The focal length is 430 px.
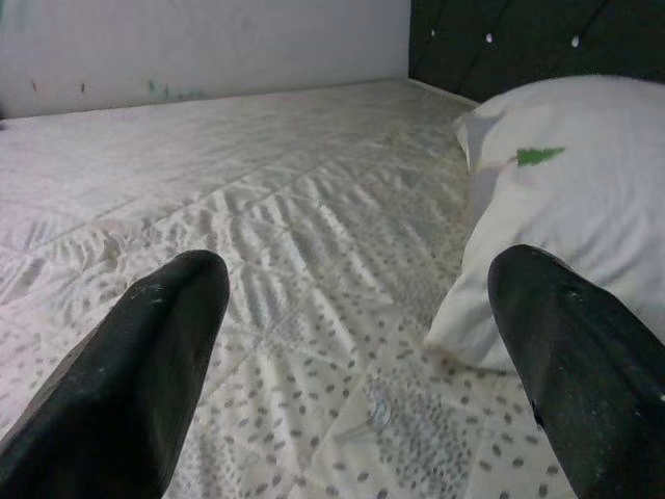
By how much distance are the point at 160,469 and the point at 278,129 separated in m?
0.97

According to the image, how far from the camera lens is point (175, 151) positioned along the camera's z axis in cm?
87.2

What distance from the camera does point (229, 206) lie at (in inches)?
25.48

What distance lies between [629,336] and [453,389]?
0.983 ft

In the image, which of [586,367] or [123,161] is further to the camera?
[123,161]

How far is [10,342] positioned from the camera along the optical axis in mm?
408

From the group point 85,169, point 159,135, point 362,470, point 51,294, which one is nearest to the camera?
point 362,470

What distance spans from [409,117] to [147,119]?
68.0 cm

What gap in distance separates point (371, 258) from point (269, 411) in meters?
0.24

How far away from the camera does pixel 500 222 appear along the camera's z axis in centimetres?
35.1

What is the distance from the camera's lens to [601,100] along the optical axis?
0.47m

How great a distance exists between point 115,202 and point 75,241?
121mm

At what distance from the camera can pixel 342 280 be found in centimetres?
47.5

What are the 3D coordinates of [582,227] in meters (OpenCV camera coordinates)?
(0.192, -0.018, 0.324)

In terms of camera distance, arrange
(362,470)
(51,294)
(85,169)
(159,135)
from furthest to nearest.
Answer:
1. (159,135)
2. (85,169)
3. (51,294)
4. (362,470)

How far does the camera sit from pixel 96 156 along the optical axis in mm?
860

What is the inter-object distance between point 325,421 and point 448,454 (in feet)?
0.30

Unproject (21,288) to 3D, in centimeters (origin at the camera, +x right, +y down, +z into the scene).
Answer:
(-36.3, 4.4, 48.4)

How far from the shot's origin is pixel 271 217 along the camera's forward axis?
0.61 m

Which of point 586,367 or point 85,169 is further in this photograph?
point 85,169

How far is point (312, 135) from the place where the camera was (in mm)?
928

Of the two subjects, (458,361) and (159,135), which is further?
(159,135)

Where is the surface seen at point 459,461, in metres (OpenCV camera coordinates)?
(0.087, 0.146, 0.291)
